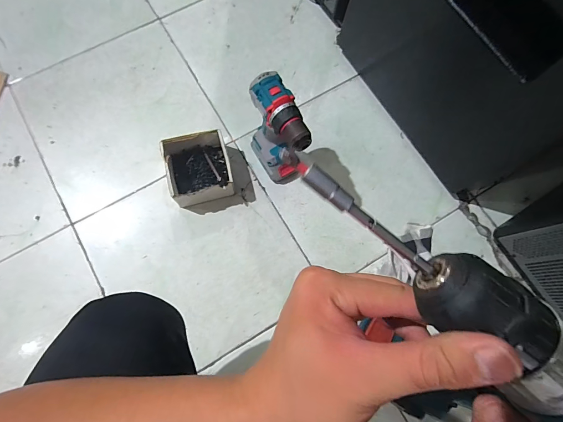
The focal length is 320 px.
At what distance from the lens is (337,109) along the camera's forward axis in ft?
2.53

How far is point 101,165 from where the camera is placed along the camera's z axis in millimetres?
699

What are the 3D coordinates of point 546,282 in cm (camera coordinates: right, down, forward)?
(51.4, 13.9, 63.7)

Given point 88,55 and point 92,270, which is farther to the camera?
point 88,55

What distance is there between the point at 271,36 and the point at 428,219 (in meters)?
0.60

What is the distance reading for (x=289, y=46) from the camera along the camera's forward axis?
816 millimetres

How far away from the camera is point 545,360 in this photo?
13.5 centimetres

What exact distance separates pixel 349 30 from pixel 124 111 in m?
0.56

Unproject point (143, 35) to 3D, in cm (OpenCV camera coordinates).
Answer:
(-35.6, -45.1, 79.8)

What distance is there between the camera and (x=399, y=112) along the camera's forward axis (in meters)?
0.75

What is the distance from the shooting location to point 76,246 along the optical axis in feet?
2.16

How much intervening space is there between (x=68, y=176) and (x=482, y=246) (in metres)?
0.93

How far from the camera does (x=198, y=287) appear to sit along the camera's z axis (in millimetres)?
652

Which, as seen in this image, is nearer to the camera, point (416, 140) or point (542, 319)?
point (542, 319)

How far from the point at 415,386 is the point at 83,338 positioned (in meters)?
0.31

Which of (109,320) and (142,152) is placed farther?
(142,152)

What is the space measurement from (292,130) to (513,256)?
537mm

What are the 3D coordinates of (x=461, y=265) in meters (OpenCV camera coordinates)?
(0.079, 0.024, 0.143)

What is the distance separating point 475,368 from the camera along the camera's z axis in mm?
130

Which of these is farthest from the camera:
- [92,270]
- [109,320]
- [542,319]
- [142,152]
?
[142,152]

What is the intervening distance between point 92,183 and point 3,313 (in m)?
0.31

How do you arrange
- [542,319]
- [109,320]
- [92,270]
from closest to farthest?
1. [542,319]
2. [109,320]
3. [92,270]

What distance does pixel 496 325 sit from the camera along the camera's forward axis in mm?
133
